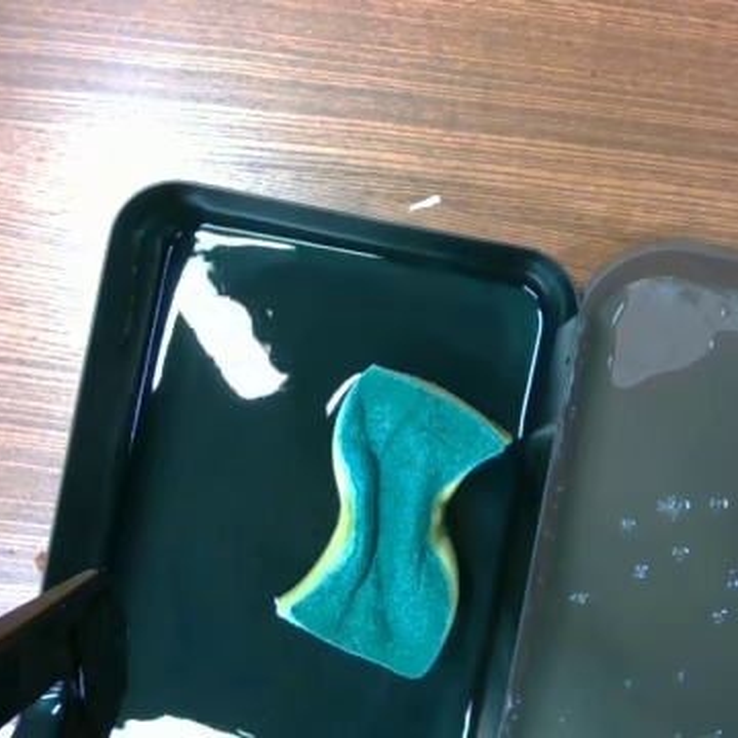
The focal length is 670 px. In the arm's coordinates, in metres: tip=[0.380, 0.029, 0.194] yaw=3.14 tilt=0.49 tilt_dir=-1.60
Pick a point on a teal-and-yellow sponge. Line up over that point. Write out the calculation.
Teal-and-yellow sponge: at (400, 521)
Going straight down, the gripper lands at: (451, 467)
Offset right in the image ≈ -0.020 m
Offset up in the image ≈ -0.021 m
Image right, in the arm's axes = (cos(yaw), sin(yaw)) = (cos(3.14), sin(3.14)) = (-1.000, 0.002)
Image up, in the arm's axes = (-sin(yaw), cos(yaw)) = (-0.002, -1.000)
Move = offset right × image right + offset up × image up = -0.020 × (-1.000, 0.002) + (-0.021) × (-0.002, -1.000) = (0.020, 0.021) m
Target = tip + move = (0.380, 0.029) + (0.020, 0.021) = (0.400, 0.050) m
Distance to move = √(0.020² + 0.021²) = 0.029 m
Lined up before the move (within 0.02 m)? 0.029 ≥ 0.02, so no
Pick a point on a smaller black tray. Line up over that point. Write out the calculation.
Smaller black tray: at (154, 413)
Going straight down, the gripper lands at: (451, 467)
Offset right in the image ≈ -0.132 m
Offset up in the image ≈ 0.021 m
Image right, in the arm's axes = (cos(yaw), sin(yaw)) = (cos(3.14), sin(3.14)) = (-1.000, 0.002)
Image up, in the arm's axes = (-sin(yaw), cos(yaw)) = (-0.002, -1.000)
Move = offset right × image right + offset up × image up = -0.132 × (-1.000, 0.002) + 0.021 × (-0.002, -1.000) = (0.132, -0.021) m
Target = tip + move = (0.380, 0.029) + (0.132, -0.021) = (0.512, 0.008) m
Distance to move = √(0.132² + (-0.021)²) = 0.134 m
Lined up before the move (within 0.02 m)? 0.134 ≥ 0.02, so no
